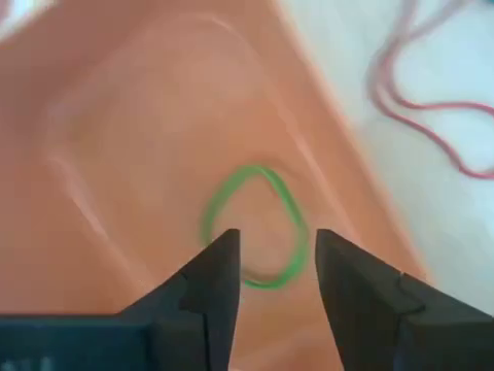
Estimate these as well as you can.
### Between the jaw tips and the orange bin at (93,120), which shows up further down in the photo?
In the photo, the jaw tips appear further down.

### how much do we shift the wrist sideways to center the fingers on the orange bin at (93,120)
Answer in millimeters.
Estimate: 85 millimeters to the left.

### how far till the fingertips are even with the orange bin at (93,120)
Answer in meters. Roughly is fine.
0.07 meters.

